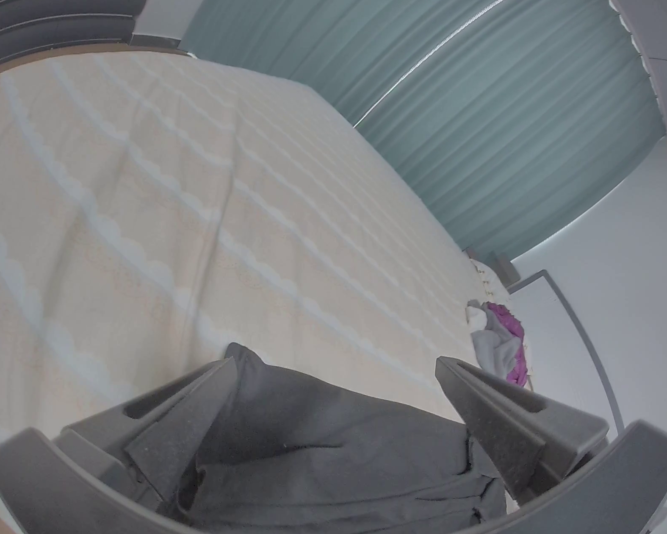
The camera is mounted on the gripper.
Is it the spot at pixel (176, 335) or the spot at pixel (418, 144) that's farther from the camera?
The spot at pixel (418, 144)

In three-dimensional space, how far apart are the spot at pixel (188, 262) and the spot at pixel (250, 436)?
Approximately 13.2 cm

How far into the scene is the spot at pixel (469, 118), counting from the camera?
Approximately 109.1 cm

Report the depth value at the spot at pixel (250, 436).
Approximately 11.6 cm

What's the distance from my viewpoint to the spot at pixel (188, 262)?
Approximately 15.4 cm

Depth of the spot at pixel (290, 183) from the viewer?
Approximately 31.8 cm

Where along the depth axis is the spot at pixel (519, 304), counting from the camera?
Approximately 129.4 cm

